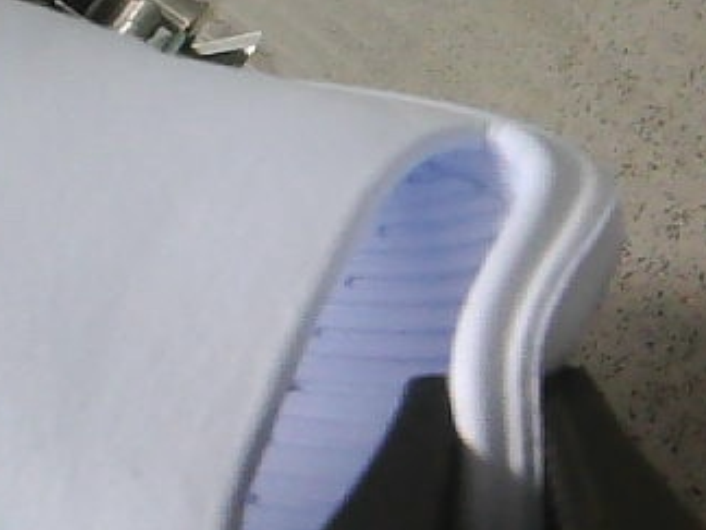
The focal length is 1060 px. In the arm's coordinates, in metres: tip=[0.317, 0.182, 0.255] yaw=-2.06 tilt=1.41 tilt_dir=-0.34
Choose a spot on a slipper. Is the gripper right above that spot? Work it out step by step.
Slipper: at (127, 291)
Going straight down, the gripper lands: below the picture
Error right in the picture ≈ -0.027 m
Error up in the picture ≈ 0.019 m
Picture right, in the arm's axes = (cos(yaw), sin(yaw)) = (cos(-2.06), sin(-2.06)) = (-0.470, -0.883)
Picture up, in the arm's axes = (-sin(yaw), cos(yaw)) = (0.883, -0.470)
Move = error right * picture right + error up * picture up = -0.027 * (-0.470, -0.883) + 0.019 * (0.883, -0.470) = (0.029, 0.015) m
Target = tip + move = (0.317, 0.182) + (0.029, 0.015) = (0.346, 0.197) m
Distance to move = sqrt(0.029^2 + 0.015^2) = 0.033 m
Lined up (within 0.02 m)? 0.033 >= 0.02, so no
